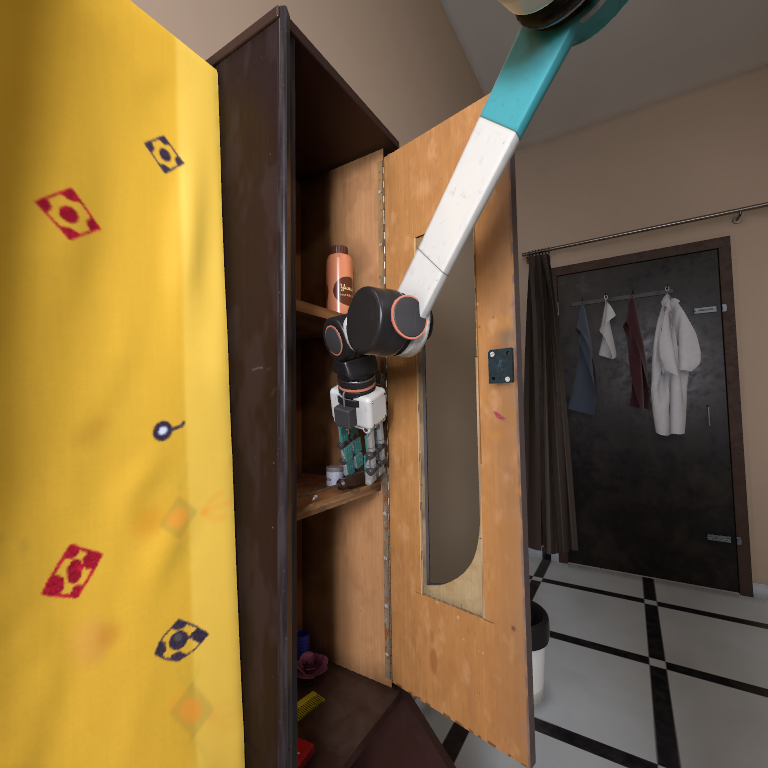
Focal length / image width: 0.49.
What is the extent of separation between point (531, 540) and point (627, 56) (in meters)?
2.940

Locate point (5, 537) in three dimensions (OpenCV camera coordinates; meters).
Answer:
(-0.330, 0.134, 0.343)

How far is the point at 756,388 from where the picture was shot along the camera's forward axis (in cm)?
220.9

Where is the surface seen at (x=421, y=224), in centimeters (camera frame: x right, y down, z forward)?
(7.0, -29.6, 73.0)

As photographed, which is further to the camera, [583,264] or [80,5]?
[583,264]

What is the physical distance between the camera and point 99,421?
1.355 feet

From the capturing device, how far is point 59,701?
361 mm

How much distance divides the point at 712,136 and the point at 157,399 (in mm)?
3289

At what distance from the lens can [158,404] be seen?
1.533 feet

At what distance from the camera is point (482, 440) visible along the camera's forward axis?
0.631 m

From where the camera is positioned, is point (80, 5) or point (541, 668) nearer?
point (80, 5)

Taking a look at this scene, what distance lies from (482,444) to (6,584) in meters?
0.570

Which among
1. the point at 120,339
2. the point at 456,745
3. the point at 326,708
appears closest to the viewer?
the point at 120,339

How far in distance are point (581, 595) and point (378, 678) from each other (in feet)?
6.416

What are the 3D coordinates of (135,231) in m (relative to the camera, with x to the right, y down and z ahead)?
(-0.295, -0.181, 0.467)

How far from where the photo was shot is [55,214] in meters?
0.399

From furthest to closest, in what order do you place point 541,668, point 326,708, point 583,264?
point 583,264 > point 541,668 > point 326,708

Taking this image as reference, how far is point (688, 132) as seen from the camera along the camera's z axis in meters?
2.416

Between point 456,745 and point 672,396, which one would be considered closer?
point 456,745

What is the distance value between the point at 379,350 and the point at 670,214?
2.828 m

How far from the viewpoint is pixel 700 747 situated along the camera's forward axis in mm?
1242

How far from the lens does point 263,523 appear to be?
1.677 ft

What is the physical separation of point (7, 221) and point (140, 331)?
0.146 meters
